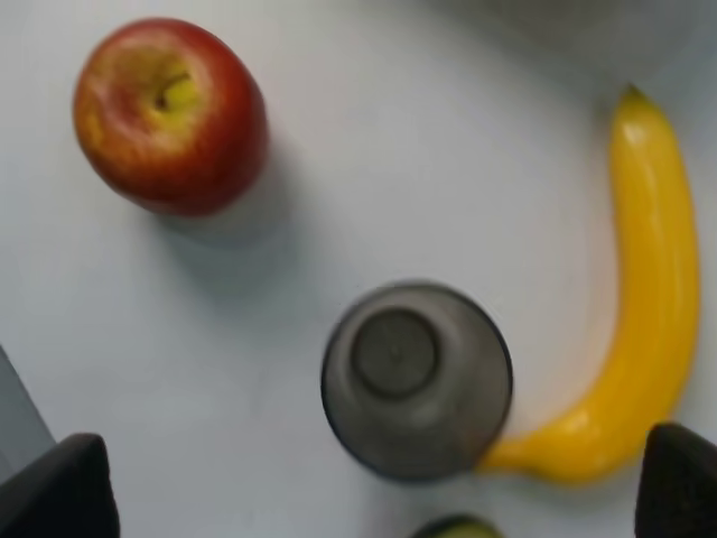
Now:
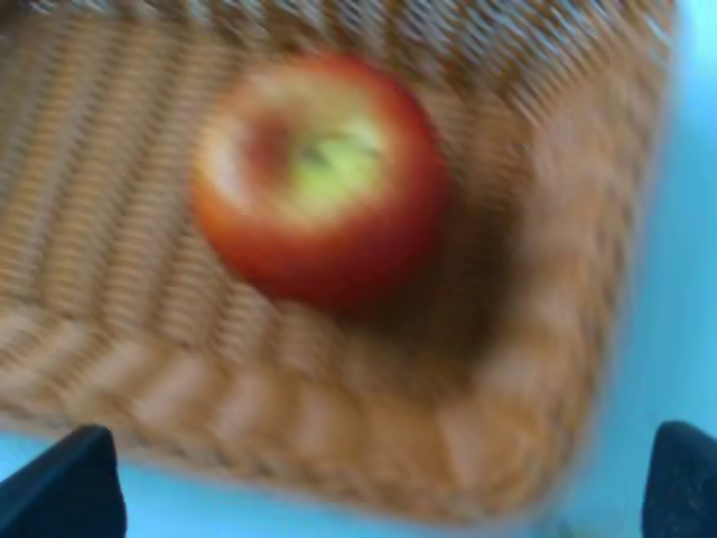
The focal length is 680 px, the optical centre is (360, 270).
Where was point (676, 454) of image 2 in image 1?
on the gripper
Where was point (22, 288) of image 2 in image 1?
out of view
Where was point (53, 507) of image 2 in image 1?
on the gripper
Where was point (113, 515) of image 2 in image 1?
on the gripper
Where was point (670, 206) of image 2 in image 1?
out of view
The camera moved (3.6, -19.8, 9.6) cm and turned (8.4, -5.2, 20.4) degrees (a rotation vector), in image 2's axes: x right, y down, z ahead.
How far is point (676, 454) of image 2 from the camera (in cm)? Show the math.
Match in image 1: it moves with the camera, so can't triangulate
Estimated depth ≈ 11.3 cm
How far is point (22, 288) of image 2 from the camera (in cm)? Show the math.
Match in image 1: out of view, so can't triangulate
Estimated depth ≈ 27.2 cm
